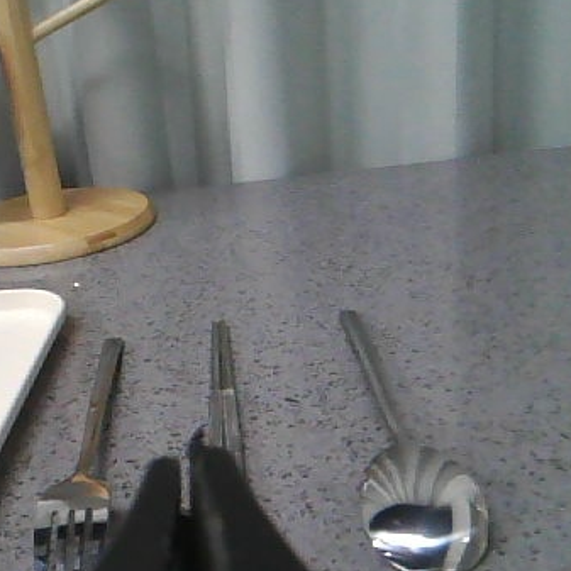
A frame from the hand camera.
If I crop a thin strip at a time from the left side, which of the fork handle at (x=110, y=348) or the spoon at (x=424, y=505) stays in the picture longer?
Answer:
The spoon
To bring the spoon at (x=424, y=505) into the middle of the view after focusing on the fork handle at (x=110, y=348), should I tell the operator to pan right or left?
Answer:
Right
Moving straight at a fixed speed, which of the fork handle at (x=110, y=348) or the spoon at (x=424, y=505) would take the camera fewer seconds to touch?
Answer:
The spoon
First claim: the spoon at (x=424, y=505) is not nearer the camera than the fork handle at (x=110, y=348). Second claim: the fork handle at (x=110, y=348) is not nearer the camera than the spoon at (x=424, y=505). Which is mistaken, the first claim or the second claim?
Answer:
The first claim
